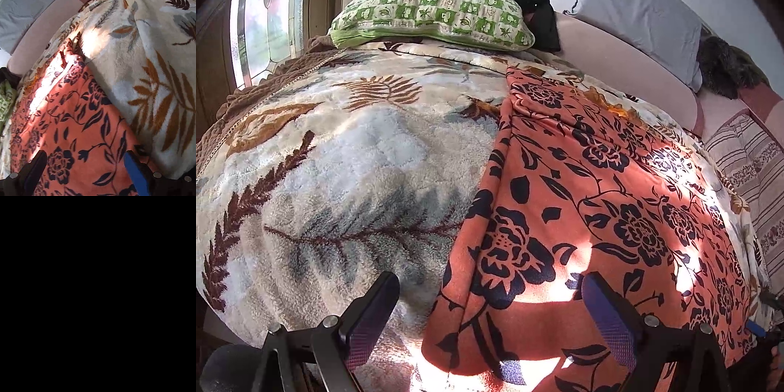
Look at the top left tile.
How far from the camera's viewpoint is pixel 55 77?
1.021ft

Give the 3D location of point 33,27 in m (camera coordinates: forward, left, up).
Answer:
(0.557, 0.374, 0.465)

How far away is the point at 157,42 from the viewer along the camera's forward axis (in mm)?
145

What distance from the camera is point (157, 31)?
154 mm

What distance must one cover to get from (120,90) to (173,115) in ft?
0.276

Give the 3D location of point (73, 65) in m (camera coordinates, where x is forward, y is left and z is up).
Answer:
(0.286, 0.058, 0.085)

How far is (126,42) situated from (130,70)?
0.244ft

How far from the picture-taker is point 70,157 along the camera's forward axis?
0.547 feet

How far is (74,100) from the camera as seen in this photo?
22.4 cm

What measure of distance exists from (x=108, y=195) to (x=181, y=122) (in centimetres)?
12.3

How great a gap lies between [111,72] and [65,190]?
21.7cm

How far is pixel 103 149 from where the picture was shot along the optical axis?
142 mm

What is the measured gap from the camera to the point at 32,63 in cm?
62.3

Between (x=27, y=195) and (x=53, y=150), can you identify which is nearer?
(x=27, y=195)

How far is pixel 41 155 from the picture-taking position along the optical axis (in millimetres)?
87

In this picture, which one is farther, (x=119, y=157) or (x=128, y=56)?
(x=128, y=56)

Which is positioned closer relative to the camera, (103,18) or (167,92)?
(167,92)

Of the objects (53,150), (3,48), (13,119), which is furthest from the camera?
(3,48)

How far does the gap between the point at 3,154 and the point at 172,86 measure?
2.887 ft

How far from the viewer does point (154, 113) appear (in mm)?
119

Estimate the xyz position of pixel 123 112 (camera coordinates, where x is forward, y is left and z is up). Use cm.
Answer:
(15.3, -3.4, -1.9)

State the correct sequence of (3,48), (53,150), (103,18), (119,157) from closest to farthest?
(119,157) → (53,150) → (103,18) → (3,48)

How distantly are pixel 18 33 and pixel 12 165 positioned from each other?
788 millimetres
